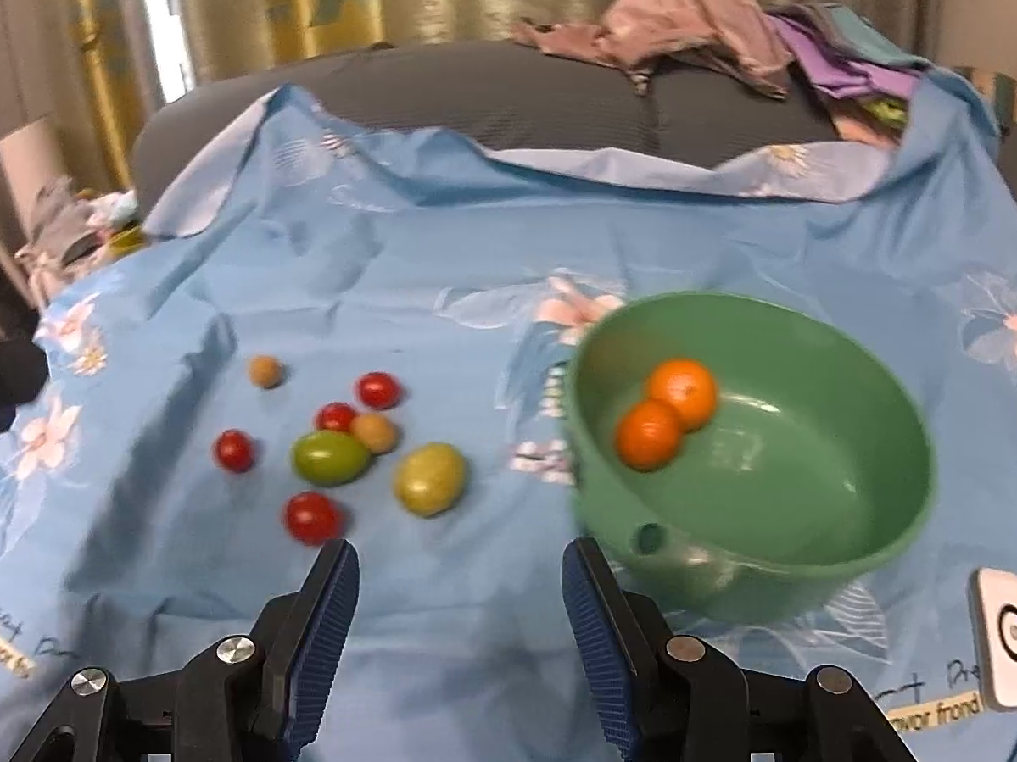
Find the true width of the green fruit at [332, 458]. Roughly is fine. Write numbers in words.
Three centimetres
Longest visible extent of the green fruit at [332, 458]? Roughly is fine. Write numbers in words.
Five centimetres
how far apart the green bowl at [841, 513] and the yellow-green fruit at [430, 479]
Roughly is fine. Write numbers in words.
Twenty-four centimetres
